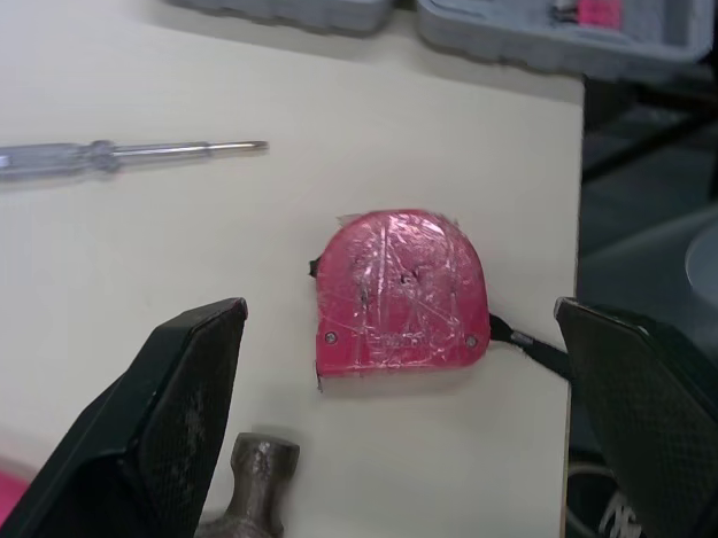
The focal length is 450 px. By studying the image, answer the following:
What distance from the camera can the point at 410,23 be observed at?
0.210 m

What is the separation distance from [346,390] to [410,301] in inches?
1.62

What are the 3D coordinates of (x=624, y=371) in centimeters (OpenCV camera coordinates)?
(4.5, 1.7, 7.6)

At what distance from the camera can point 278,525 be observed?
13.6 cm

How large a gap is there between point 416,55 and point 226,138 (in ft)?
0.306

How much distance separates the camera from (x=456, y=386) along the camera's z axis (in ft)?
0.535

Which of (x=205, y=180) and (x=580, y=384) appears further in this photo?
(x=205, y=180)

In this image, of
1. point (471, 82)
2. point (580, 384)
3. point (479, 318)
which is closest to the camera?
point (580, 384)

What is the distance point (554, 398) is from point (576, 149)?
0.105m

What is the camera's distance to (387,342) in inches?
5.86

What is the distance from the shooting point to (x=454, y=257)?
15.7 cm

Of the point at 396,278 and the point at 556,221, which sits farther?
the point at 556,221

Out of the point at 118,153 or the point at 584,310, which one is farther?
the point at 118,153

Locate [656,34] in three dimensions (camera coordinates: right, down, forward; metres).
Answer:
(0.135, -0.106, 0.201)

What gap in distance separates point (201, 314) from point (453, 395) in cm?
10.6

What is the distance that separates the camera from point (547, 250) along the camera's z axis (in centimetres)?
17.8

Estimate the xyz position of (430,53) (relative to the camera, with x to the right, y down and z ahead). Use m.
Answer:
(0.033, -0.099, 0.205)

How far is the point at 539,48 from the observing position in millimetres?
184

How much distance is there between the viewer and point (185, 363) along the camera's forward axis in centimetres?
7.0

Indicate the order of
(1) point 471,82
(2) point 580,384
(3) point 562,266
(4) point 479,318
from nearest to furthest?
(2) point 580,384, (4) point 479,318, (3) point 562,266, (1) point 471,82

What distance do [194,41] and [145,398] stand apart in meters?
0.199

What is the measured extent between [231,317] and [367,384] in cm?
8.2

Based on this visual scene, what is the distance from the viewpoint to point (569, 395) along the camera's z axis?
6.36 inches
